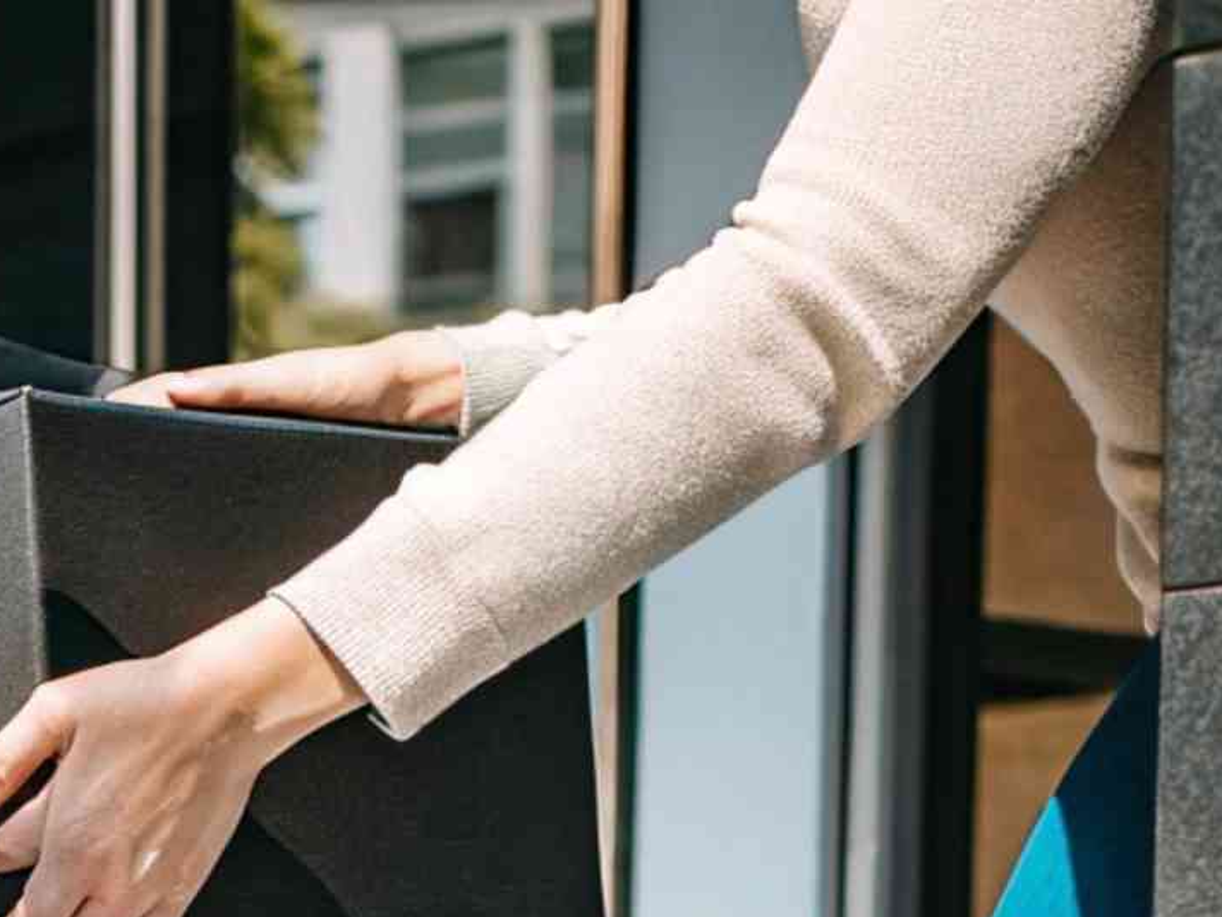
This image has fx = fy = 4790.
Would you say the ribbed sleeve cuff @ (397, 619) is wider than 0.2 ft? True or false?
=> true
Looking at this photo, what's the depth of the ribbed sleeve cuff @ (397, 619) in feet? Round it.
=> 6
